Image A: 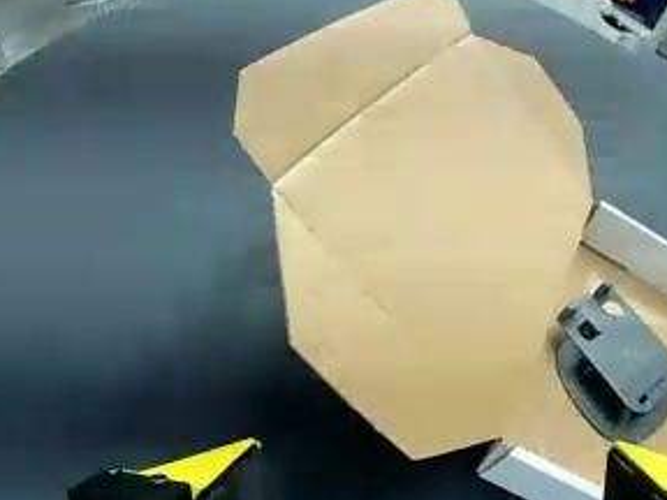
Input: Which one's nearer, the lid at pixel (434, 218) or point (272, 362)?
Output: lid at pixel (434, 218)
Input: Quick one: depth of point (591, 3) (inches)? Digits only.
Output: 121.4
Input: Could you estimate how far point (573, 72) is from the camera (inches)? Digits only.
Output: 19.3
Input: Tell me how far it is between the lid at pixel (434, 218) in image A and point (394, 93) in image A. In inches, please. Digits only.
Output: 2.4
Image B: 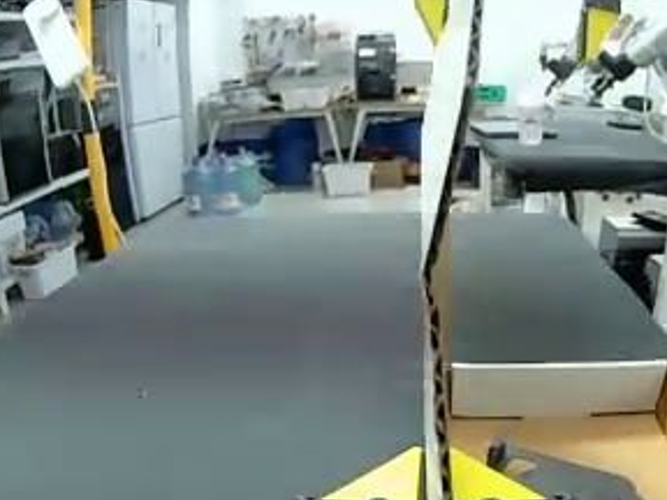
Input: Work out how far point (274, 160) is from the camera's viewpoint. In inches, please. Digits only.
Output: 182.2
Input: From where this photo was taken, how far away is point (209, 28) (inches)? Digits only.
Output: 184.2
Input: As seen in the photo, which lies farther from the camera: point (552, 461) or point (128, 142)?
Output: point (128, 142)
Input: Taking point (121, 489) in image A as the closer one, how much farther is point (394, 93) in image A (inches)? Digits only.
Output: 5.5
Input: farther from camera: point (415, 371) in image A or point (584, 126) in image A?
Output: point (584, 126) in image A
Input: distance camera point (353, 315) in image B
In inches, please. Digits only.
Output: 17.1
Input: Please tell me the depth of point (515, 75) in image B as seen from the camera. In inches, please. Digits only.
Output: 173.0
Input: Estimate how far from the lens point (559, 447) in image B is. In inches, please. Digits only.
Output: 9.3
